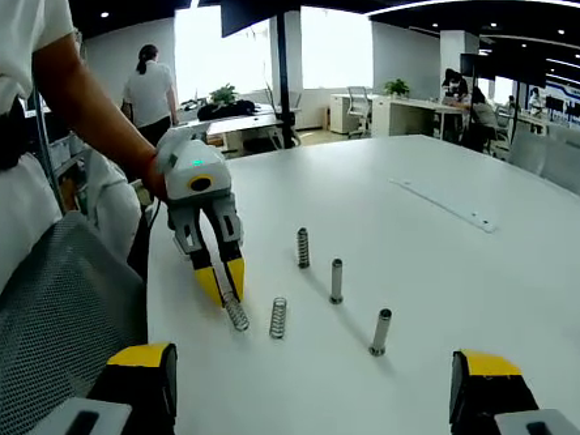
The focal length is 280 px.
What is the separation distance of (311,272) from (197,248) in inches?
6.23

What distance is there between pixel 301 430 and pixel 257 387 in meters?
0.060

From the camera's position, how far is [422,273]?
0.353 meters

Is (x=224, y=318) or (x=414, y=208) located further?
(x=414, y=208)

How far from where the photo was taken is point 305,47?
14.974 feet

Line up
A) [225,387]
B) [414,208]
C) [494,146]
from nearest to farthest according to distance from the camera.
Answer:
[225,387], [414,208], [494,146]

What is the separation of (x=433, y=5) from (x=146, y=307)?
6121mm

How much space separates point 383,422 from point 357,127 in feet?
16.972

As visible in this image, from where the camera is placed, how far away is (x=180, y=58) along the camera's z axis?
3.841 meters

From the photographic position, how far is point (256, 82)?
448.0cm

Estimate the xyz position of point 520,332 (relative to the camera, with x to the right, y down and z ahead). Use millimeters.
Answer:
(277, 140, 227)

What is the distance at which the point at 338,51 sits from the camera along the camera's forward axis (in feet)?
15.667

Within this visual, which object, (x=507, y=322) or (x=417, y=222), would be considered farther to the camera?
(x=417, y=222)

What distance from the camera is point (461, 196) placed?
570 millimetres

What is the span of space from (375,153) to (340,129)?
14.129 ft

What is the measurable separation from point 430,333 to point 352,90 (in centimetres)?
502.6

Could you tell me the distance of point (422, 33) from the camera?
5.031 meters

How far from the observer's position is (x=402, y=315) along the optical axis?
0.955 ft

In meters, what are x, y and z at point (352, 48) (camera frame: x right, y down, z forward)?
(1.216, -3.460, 4.820)

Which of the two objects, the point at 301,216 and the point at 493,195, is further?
the point at 493,195

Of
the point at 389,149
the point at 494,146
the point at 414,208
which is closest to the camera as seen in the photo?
the point at 414,208

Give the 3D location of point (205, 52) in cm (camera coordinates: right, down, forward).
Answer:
(-146.2, -277.6, 394.6)

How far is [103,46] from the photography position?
127.07 inches
